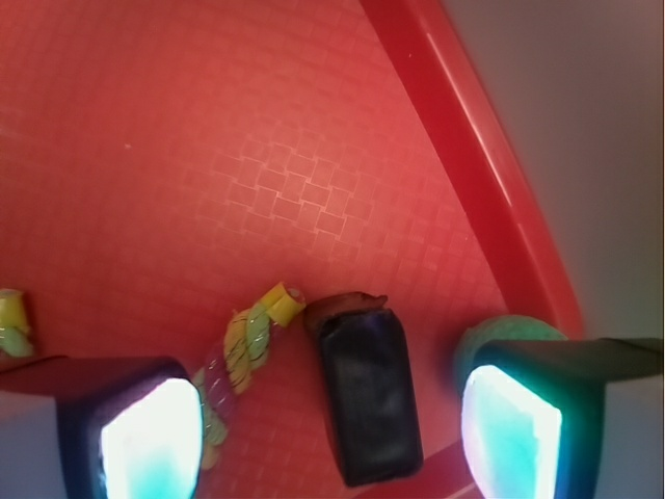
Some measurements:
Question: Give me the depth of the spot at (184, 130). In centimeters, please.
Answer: 12.3 cm.

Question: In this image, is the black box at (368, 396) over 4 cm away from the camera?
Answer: yes

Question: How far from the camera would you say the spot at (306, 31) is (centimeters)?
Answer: I'd say 12.6 cm.

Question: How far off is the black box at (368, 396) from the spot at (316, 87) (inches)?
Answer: Close to 4.3 in.

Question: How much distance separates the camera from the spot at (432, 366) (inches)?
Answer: Its depth is about 5.4 in.

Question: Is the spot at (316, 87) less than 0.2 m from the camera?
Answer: yes

